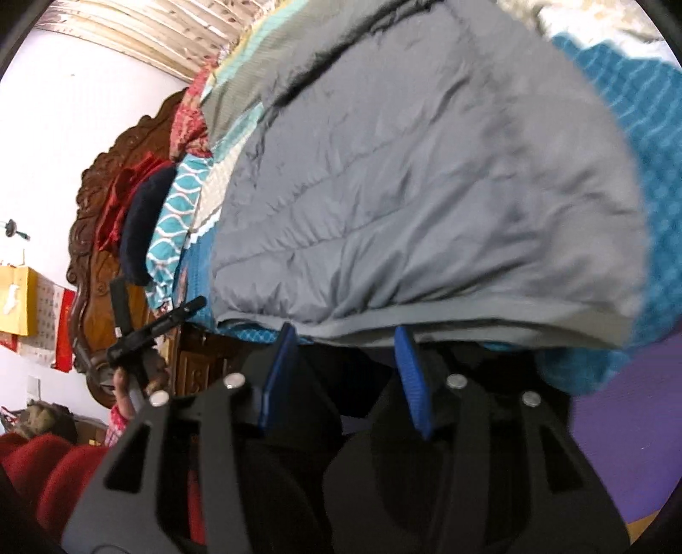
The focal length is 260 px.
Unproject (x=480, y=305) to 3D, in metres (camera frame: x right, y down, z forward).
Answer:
(0.064, 0.016, 0.109)

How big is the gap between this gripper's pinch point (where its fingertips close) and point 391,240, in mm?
58

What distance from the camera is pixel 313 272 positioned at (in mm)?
173

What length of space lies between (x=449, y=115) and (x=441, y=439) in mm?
172

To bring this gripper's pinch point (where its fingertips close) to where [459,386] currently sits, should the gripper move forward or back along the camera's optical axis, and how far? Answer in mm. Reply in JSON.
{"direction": "back", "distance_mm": 57}

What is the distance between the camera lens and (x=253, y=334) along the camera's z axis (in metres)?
0.335

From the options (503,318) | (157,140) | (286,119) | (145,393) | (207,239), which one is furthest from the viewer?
(157,140)

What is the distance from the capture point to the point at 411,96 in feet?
0.559

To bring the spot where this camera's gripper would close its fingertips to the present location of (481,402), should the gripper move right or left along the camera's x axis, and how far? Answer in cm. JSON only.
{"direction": "right", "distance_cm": 4.1}

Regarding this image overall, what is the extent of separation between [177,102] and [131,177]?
73.0cm

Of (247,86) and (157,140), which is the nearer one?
(247,86)

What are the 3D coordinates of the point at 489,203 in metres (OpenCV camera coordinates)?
(0.070, -0.032, 0.108)

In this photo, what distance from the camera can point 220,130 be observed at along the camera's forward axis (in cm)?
79.4

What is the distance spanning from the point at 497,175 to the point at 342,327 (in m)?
0.124

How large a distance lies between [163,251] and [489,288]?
917mm

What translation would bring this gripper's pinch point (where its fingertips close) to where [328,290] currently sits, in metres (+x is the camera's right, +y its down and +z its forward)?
(-0.010, -0.024, 0.033)

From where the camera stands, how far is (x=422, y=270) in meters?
0.123

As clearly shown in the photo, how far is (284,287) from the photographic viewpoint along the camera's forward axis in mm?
194

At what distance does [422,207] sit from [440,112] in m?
0.078

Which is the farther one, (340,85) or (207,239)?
(207,239)

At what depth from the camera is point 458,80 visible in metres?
0.135

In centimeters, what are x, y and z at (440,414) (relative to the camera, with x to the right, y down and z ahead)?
(2.9, 4.2, 6.5)

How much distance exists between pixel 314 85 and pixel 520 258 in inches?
15.08

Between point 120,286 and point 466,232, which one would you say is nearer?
point 466,232

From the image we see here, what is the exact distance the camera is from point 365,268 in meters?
0.142

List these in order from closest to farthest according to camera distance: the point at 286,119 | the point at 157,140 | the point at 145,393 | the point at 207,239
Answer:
1. the point at 145,393
2. the point at 286,119
3. the point at 207,239
4. the point at 157,140

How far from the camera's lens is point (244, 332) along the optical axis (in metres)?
0.339
